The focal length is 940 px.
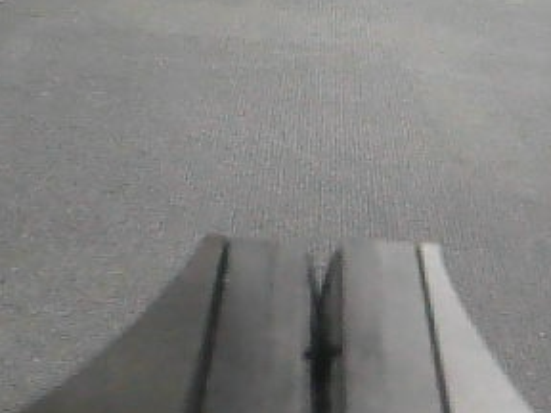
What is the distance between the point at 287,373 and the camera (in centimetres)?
9.2

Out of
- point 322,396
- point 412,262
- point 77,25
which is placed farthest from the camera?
point 77,25

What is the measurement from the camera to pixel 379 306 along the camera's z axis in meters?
0.10

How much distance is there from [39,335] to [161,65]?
0.821ft

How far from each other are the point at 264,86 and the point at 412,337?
448 millimetres

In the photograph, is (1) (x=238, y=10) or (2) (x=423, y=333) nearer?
(2) (x=423, y=333)

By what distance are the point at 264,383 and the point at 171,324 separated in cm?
1.4

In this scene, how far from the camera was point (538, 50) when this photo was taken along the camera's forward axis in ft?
2.16

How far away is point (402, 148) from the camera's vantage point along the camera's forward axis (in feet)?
1.61

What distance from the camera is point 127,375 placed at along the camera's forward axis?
0.09 metres

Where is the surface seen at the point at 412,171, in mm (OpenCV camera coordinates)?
(68, -18, 468)

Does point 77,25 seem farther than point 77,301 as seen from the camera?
Yes

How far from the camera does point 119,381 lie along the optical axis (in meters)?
0.09

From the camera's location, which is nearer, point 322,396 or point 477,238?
point 322,396

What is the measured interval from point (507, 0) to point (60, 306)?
20.96 inches

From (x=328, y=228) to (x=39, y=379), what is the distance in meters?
0.15

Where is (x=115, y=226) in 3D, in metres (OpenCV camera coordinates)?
(-0.065, 0.008, 0.392)

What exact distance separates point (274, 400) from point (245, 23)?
0.56 m

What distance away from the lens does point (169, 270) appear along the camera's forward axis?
0.37 meters

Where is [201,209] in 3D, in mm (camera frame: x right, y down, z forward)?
(-32, 1, 412)

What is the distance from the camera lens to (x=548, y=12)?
0.74m

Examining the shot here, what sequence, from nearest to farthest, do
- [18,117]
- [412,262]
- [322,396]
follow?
[322,396], [412,262], [18,117]

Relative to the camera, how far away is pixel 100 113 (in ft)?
1.58
